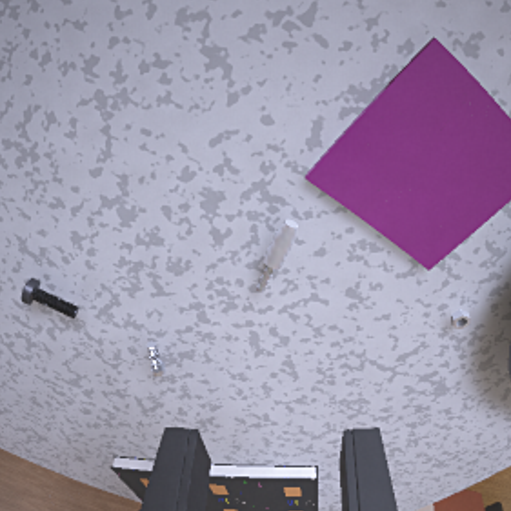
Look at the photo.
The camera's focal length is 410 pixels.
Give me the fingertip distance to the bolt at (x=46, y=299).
16.5 cm
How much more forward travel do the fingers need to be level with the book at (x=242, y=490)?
9.6 cm
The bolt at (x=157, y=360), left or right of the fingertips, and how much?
left 7.8 cm
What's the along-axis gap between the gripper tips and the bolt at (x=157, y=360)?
9.7 cm
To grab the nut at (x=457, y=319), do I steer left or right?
right
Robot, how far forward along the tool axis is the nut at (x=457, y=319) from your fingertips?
9.6 cm
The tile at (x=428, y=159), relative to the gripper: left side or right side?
right
